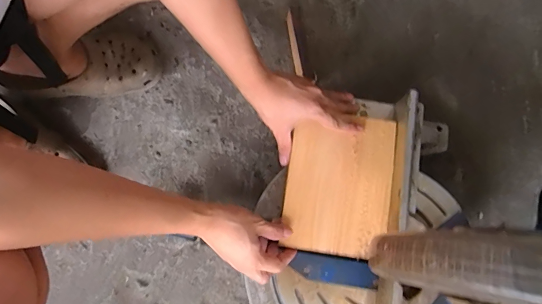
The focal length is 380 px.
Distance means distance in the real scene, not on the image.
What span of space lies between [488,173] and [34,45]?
692 mm

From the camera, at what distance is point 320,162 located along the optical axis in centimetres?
55.1

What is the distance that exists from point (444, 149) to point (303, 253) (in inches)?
11.88

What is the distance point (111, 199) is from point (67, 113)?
37.0cm

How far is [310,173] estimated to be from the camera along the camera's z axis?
54.7cm

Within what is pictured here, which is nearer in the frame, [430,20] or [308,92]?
[308,92]

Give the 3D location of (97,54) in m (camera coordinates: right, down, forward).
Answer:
(-0.282, -0.160, 0.622)

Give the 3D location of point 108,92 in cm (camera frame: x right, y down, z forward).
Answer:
(-27.0, -9.9, 63.2)

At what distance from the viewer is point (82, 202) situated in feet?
1.06

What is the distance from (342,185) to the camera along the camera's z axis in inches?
21.50

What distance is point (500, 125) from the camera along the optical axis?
2.293ft

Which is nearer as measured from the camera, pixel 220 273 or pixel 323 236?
pixel 323 236

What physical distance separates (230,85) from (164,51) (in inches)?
5.43

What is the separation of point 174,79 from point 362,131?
1.113 feet

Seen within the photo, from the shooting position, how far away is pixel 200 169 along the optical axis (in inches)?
25.30

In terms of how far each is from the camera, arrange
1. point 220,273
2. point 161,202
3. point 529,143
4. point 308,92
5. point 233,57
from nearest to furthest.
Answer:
point 161,202 < point 233,57 < point 308,92 < point 220,273 < point 529,143

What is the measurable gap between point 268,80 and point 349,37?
0.29 m

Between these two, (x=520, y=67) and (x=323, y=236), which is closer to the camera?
(x=323, y=236)

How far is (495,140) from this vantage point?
68.5 cm

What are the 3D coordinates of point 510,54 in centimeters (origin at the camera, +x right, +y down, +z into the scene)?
(43.5, -17.8, 72.5)

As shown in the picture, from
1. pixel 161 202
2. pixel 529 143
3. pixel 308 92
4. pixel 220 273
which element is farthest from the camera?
pixel 529 143

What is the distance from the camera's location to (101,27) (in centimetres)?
65.8

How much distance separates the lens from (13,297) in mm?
286
